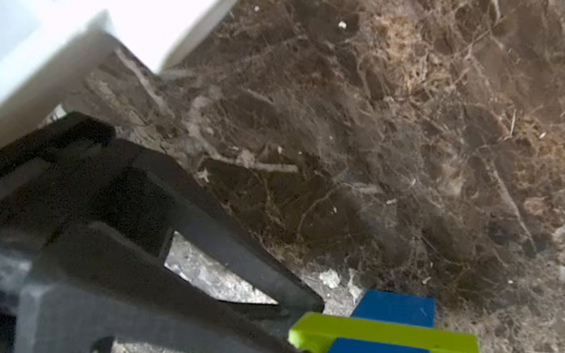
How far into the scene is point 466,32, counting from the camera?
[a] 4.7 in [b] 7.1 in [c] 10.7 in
[b] 7.1 in
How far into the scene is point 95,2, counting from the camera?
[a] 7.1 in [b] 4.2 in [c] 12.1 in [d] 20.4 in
[b] 4.2 in
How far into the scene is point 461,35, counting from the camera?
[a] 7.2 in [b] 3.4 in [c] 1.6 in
[a] 7.2 in
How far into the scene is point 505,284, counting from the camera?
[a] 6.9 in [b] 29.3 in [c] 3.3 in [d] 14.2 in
[a] 6.9 in
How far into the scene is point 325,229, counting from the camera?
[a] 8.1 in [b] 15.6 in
[a] 8.1 in
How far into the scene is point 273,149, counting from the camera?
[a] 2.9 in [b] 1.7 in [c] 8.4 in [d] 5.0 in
[c] 8.4 in
